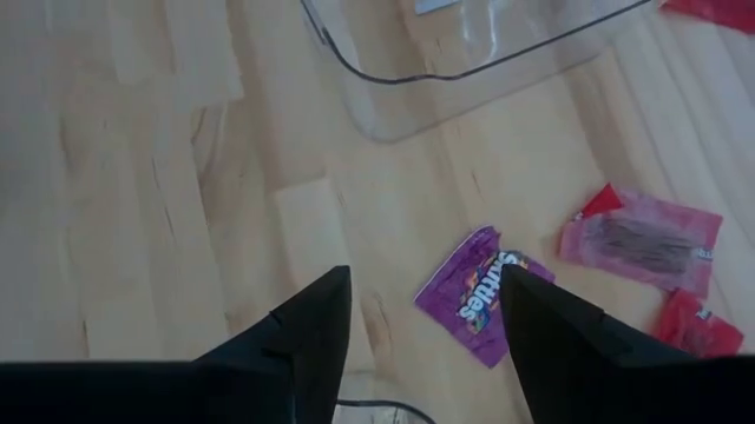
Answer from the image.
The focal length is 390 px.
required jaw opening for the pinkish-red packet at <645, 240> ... 64 mm.
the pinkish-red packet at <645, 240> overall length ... 106 mm.
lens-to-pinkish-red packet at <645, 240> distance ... 281 mm.
